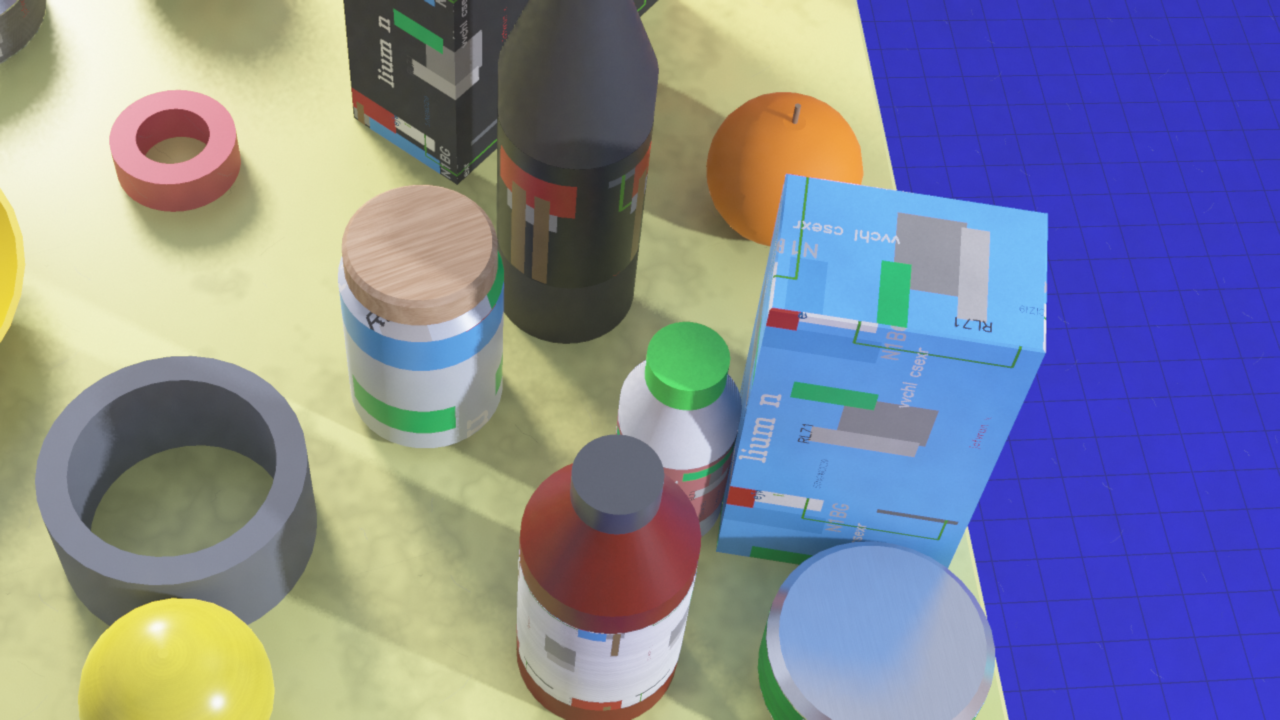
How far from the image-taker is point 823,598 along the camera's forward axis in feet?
2.213

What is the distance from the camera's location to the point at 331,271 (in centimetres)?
78.6

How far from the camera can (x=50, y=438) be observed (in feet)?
2.214

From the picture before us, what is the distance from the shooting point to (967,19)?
6.350ft

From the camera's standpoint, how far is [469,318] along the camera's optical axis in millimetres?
675

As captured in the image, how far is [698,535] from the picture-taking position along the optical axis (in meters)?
0.619

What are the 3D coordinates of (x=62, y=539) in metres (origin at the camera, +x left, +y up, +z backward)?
(0.207, -0.064, -0.652)

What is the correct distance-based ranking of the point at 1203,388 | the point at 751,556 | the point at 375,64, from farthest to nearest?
1. the point at 1203,388
2. the point at 375,64
3. the point at 751,556

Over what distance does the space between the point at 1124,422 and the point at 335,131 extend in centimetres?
102.5

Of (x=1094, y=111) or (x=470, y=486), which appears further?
(x=1094, y=111)

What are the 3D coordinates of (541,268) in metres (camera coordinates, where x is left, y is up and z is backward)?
(0.040, 0.037, -0.732)

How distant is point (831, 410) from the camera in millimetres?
628

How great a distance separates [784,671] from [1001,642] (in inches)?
35.88

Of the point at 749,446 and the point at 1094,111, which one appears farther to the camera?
the point at 1094,111

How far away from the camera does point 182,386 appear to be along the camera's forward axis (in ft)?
2.286

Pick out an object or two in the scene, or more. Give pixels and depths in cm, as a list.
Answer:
- jar (422, 315): 66.1 cm
- bottle (605, 582): 59.6 cm

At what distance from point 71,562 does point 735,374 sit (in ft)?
0.917

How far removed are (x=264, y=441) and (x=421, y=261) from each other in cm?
10.2
